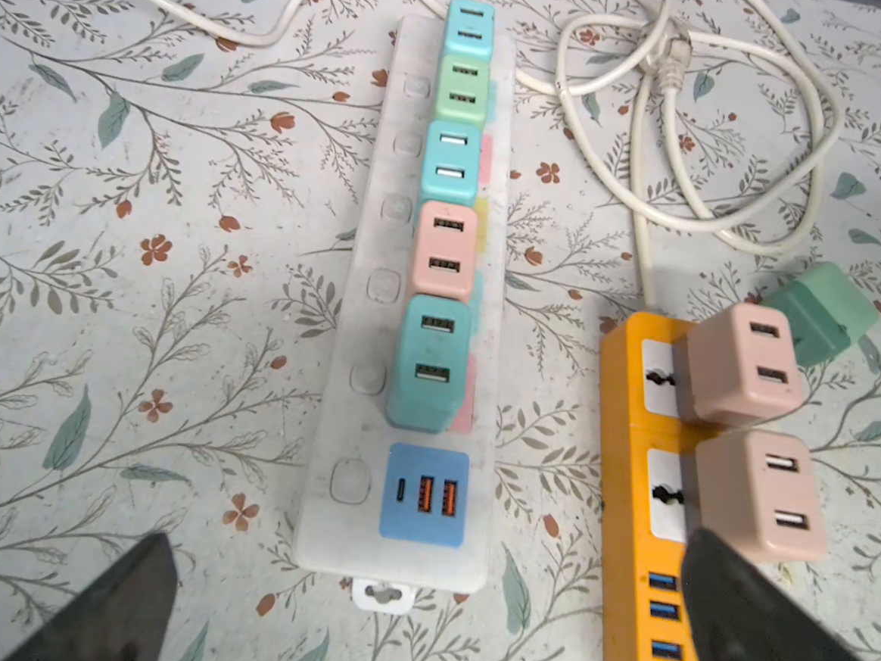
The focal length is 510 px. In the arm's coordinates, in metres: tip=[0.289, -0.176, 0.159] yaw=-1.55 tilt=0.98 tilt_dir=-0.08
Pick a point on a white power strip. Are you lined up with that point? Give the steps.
White power strip: pixel (353, 429)
Spot straight below the gripper: (382, 563)
Error right in the image ~ -0.014 m
Error up in the image ~ 0.046 m
Image right, in the arm's axes = (cos(yaw), sin(yaw)) = (cos(-1.55), sin(-1.55)) = (0.021, -1.000)
Image up, in the arm's axes = (-sin(yaw), cos(yaw)) = (1.000, 0.021)
Move = error right * image right + error up * image up = -0.014 * (0.021, -1.000) + 0.046 * (1.000, 0.021) = (0.046, 0.015) m
New position = tip + move = (0.289, -0.176) + (0.046, 0.015) = (0.335, -0.161) m
Distance to move = sqrt(0.046**2 + 0.015**2) = 0.048 m
Lined up (within 0.02 m)? 0.048 >= 0.02, so no
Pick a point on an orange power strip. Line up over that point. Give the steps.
Orange power strip: pixel (625, 634)
Spot straight below the gripper: (382, 563)
Error right in the image ~ 0.100 m
Error up in the image ~ -0.024 m
Image right, in the arm's axes = (cos(yaw), sin(yaw)) = (cos(-1.55), sin(-1.55)) = (0.021, -1.000)
Image up, in the arm's axes = (-sin(yaw), cos(yaw)) = (1.000, 0.021)
Move = error right * image right + error up * image up = 0.100 * (0.021, -1.000) + (-0.024) * (1.000, 0.021) = (-0.022, -0.101) m
New position = tip + move = (0.289, -0.176) + (-0.022, -0.101) = (0.267, -0.277) m
Distance to move = sqrt((-0.022)**2 + (-0.101)**2) = 0.103 m
Lined up before the move (within 0.02 m)? 0.103 >= 0.02, so no
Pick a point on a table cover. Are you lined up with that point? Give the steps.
Table cover: pixel (14, 255)
Spot straight below the gripper: (382, 563)
Error right in the image ~ -0.192 m
Error up in the image ~ 0.131 m
Image right, in the arm's axes = (cos(yaw), sin(yaw)) = (cos(-1.55), sin(-1.55)) = (0.021, -1.000)
Image up, in the arm's axes = (-sin(yaw), cos(yaw)) = (1.000, 0.021)
Move = error right * image right + error up * image up = -0.192 * (0.021, -1.000) + 0.131 * (1.000, 0.021) = (0.127, 0.195) m
New position = tip + move = (0.289, -0.176) + (0.127, 0.195) = (0.416, 0.019) m
Distance to move = sqrt(0.127**2 + 0.195**2) = 0.233 m
Lined up (within 0.02 m)? 0.233 >= 0.02, so no
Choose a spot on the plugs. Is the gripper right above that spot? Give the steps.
Plugs: pixel (443, 251)
Spot straight below the gripper: (382, 563)
Error right in the image ~ 0.018 m
Error up in the image ~ 0.104 m
Image right, in the arm's axes = (cos(yaw), sin(yaw)) = (cos(-1.55), sin(-1.55)) = (0.021, -1.000)
Image up, in the arm's axes = (-sin(yaw), cos(yaw)) = (1.000, 0.021)
Move = error right * image right + error up * image up = 0.018 * (0.021, -1.000) + 0.104 * (1.000, 0.021) = (0.104, -0.016) m
New position = tip + move = (0.289, -0.176) + (0.104, -0.016) = (0.393, -0.192) m
Distance to move = sqrt(0.104**2 + (-0.016)**2) = 0.105 m
Lined up (within 0.02 m)? 0.105 >= 0.02, so no
